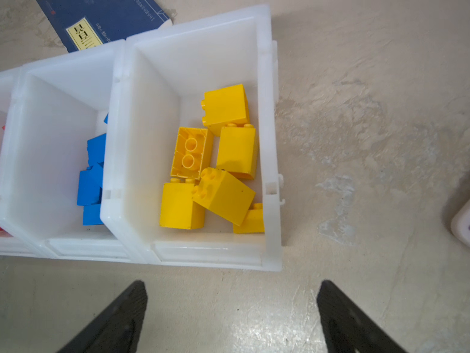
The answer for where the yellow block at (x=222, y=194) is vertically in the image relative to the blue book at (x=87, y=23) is down.
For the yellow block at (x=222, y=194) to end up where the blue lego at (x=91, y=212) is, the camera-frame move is 13.8cm to the left, 2.0cm down and 4.3cm forward.
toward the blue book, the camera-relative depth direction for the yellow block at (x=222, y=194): farther
